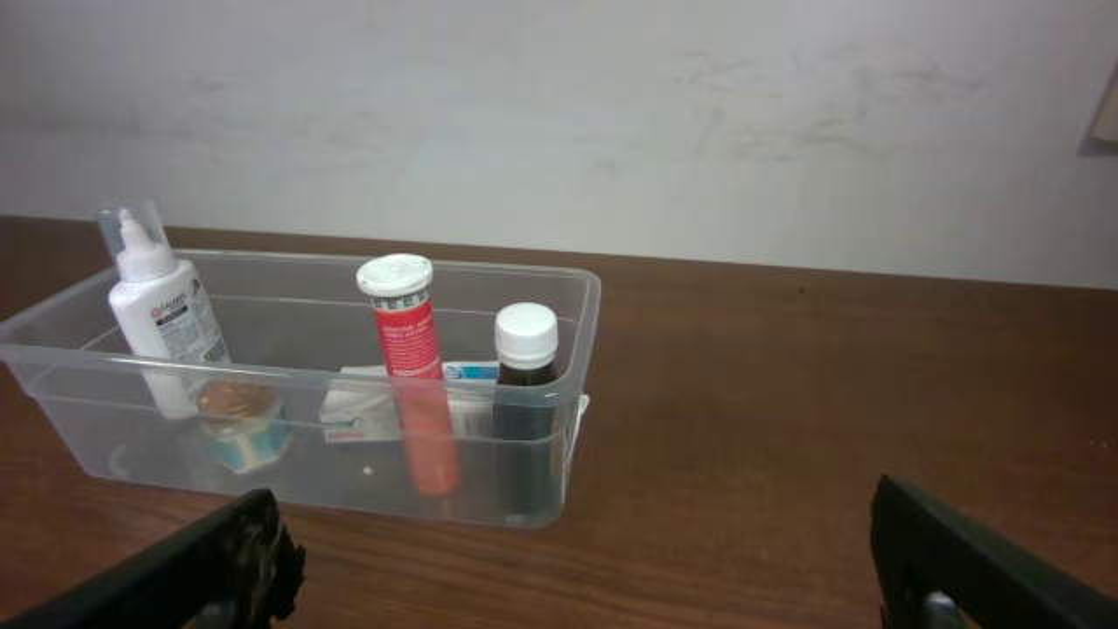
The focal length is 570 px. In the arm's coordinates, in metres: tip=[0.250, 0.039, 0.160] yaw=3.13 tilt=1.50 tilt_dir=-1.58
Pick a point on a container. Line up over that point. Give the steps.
Container: at (292, 311)
Where the gripper would land: below the image
Error right in the image ≈ -0.189 m
Error up in the image ≈ 0.286 m
Image right, in the arm's axes = (cos(yaw), sin(yaw)) = (cos(3.13), sin(3.13)) = (-1.000, 0.012)
Image up, in the arm's axes = (-sin(yaw), cos(yaw)) = (-0.012, -1.000)
Move = error right · image right + error up · image up = -0.189 · (-1.000, 0.012) + 0.286 · (-0.012, -1.000) = (0.186, -0.288) m
New position = tip + move = (0.250, 0.039) + (0.186, -0.288) = (0.436, -0.249) m
Length of the move = √(0.186² + (-0.288)²) = 0.343 m
Lined up before the move (within 0.02 m)? 0.343 ≥ 0.02, so no
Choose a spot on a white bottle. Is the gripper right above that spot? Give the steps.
White bottle: at (158, 296)
Where the gripper would land: below the image
Error right in the image ≈ -0.248 m
Error up in the image ≈ 0.241 m
Image right, in the arm's axes = (cos(yaw), sin(yaw)) = (cos(3.13), sin(3.13)) = (-1.000, 0.012)
Image up, in the arm's axes = (-sin(yaw), cos(yaw)) = (-0.012, -1.000)
Move = error right · image right + error up · image up = -0.248 · (-1.000, 0.012) + 0.241 · (-0.012, -1.000) = (0.245, -0.244) m
New position = tip + move = (0.250, 0.039) + (0.245, -0.244) = (0.495, -0.205) m
Length of the move = √(0.245² + (-0.244)²) = 0.346 m
Lined up (within 0.02 m)? 0.346 ≥ 0.02, so no
